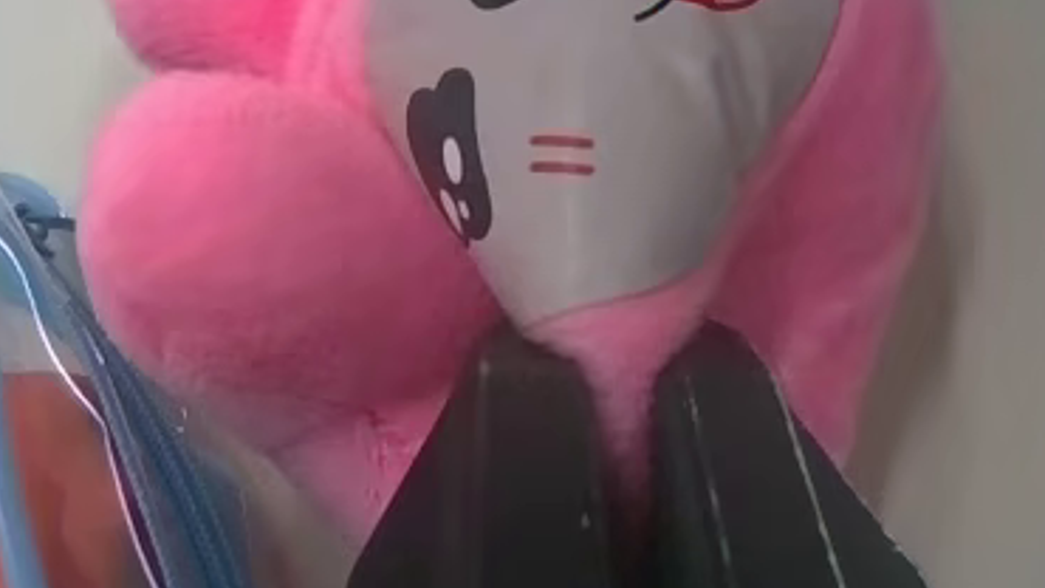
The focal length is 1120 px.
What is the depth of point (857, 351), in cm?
10.5
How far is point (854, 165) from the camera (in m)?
0.10
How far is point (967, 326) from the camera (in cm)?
13.4
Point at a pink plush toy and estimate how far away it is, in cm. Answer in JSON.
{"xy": [569, 57], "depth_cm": 9.0}
